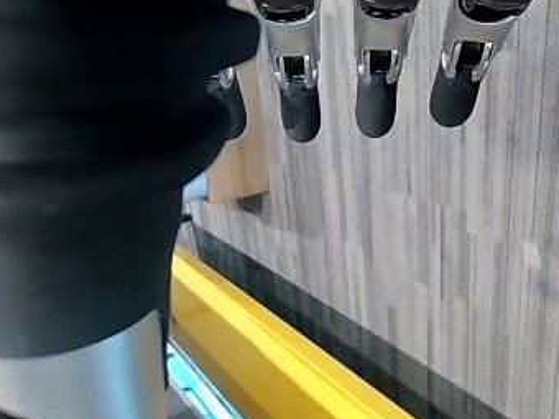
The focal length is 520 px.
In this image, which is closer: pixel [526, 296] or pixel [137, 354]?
That would be pixel [137, 354].

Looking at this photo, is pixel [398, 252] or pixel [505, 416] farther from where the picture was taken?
Pixel [398, 252] is the more distant one.

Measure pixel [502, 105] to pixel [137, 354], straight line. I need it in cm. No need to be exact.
Straight line: 64 cm.

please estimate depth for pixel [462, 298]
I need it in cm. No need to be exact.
About 77 cm.

